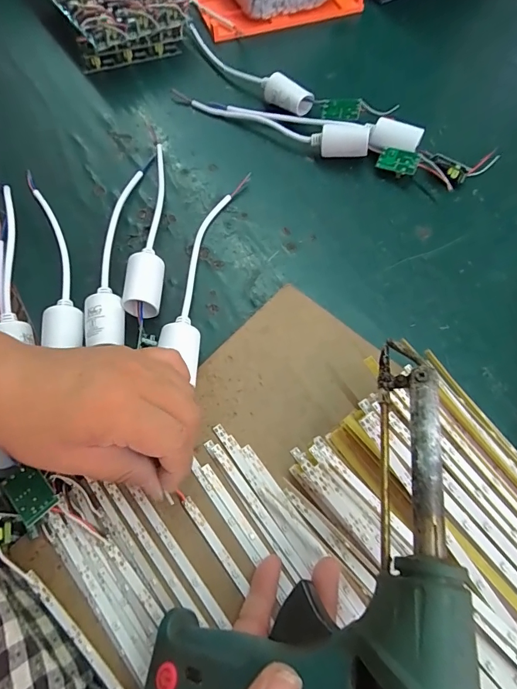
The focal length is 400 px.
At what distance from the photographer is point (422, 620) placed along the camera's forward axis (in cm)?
13.9

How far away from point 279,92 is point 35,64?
279 mm

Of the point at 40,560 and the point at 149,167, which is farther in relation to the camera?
the point at 149,167

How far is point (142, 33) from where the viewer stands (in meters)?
0.411

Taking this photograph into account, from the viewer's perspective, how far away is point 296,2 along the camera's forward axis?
0.456 meters

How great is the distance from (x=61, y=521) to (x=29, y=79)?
0.455 m

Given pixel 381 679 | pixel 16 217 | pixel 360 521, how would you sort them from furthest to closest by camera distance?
pixel 16 217 > pixel 360 521 > pixel 381 679

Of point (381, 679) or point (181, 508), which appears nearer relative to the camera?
point (381, 679)

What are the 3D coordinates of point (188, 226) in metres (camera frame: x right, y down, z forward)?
(-0.061, -0.103, 0.344)

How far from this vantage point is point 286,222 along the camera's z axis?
1.137ft

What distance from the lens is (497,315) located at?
1.020 ft

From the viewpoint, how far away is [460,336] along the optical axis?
0.303 m

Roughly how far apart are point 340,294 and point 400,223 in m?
0.093

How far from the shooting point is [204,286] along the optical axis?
1.050ft

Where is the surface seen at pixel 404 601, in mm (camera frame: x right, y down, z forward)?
(54, 95, 146)

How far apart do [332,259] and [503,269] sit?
142mm

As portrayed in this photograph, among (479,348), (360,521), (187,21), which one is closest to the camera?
(360,521)

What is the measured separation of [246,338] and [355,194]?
0.179 m

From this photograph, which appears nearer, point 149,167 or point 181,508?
point 181,508

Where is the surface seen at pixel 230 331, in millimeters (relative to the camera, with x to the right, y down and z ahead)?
(-21, -10, 303)

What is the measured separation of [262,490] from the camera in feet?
0.823

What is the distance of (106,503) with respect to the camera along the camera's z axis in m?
0.247

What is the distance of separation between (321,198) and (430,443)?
256 mm
